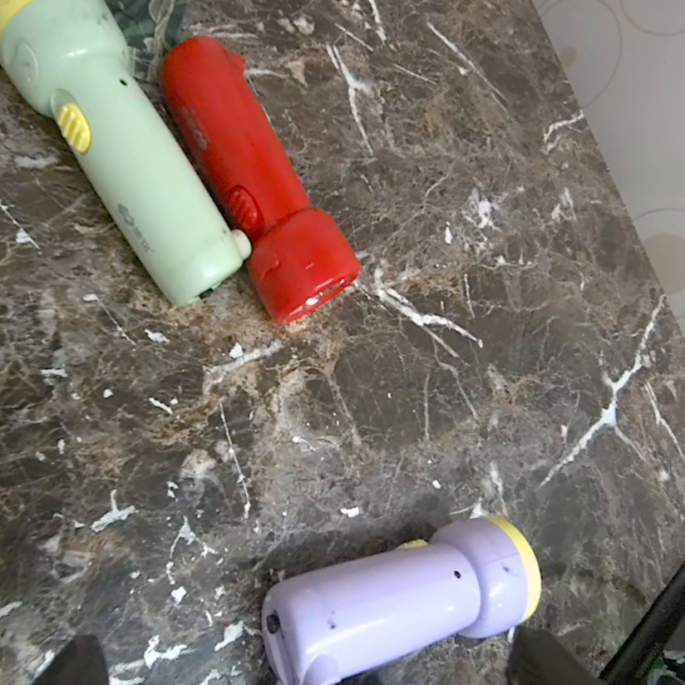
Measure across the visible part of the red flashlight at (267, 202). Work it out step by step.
Actual span ~ 12.3 cm
Endpoints: (180, 44), (323, 304)
Apparent span = sqrt((323 - 180)**2 + (304 - 44)**2) = 297 px
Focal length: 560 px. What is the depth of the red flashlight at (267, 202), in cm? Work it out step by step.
Distance from the camera = focal length * actual span / apparent span = 560 * 12.3 / 297 = 23.2 cm
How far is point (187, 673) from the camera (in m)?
0.200
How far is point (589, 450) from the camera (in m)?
0.370
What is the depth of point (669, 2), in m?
0.507
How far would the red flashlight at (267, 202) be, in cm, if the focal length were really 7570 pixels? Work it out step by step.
Distance from the camera = focal length * actual span / apparent span = 7570 * 12.3 / 297 = 313.5 cm
